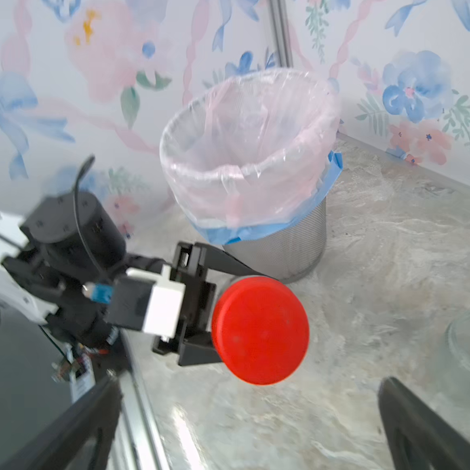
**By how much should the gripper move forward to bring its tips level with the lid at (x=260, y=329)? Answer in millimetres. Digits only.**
69

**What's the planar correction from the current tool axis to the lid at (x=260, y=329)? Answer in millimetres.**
right 3, down 40

